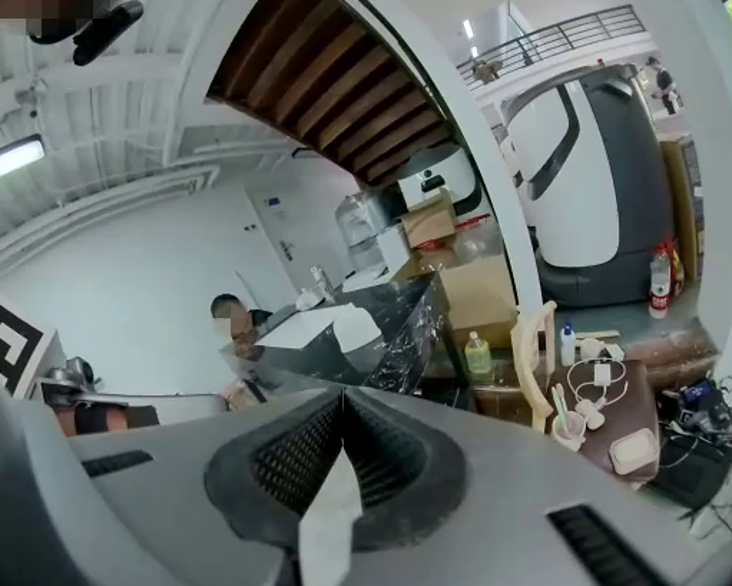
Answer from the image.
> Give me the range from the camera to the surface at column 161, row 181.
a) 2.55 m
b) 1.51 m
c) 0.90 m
b) 1.51 m
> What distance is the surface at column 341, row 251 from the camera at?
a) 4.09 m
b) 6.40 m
a) 4.09 m
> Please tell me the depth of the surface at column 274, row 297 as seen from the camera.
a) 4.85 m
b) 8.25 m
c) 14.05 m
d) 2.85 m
d) 2.85 m
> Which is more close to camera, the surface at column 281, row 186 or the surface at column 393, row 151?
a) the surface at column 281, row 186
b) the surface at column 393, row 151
b) the surface at column 393, row 151
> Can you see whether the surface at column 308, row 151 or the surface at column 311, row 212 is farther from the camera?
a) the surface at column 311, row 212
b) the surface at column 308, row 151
a) the surface at column 311, row 212
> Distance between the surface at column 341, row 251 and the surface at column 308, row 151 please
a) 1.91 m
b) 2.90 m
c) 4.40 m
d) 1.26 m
a) 1.91 m
